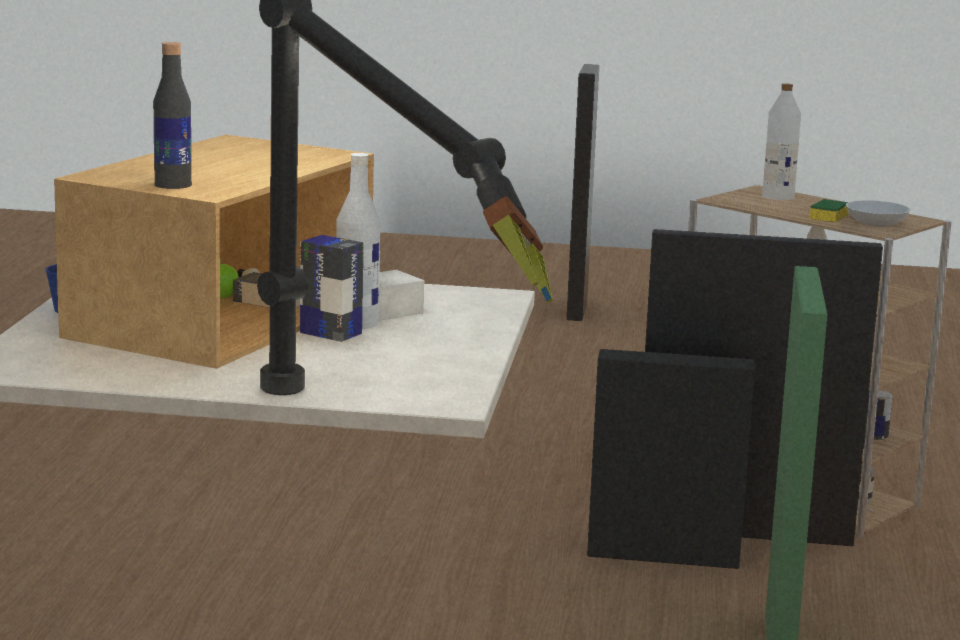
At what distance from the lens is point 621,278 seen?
7.254 meters

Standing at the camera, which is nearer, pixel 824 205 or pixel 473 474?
pixel 824 205

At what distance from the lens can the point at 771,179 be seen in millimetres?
4933

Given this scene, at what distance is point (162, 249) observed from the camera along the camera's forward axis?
289.8 centimetres

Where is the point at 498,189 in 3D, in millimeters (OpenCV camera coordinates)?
(26, -183, 2538)

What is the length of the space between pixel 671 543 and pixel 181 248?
201.1 centimetres

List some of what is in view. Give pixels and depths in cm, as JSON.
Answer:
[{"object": "box", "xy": [332, 287], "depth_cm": 305.5}]

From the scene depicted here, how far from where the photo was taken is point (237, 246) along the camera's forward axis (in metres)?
3.435

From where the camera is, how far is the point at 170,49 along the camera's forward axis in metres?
2.874

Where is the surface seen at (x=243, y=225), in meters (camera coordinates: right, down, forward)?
(-0.447, -0.179, 3.417)

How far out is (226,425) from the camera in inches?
213.13

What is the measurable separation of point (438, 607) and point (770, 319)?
1110 mm

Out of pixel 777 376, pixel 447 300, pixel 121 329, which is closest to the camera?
pixel 121 329

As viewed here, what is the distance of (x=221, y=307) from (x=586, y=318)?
3561 mm

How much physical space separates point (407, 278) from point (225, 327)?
1.160ft

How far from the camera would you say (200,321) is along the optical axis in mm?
2898

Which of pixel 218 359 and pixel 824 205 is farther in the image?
pixel 824 205

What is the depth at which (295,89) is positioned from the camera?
8.780 ft
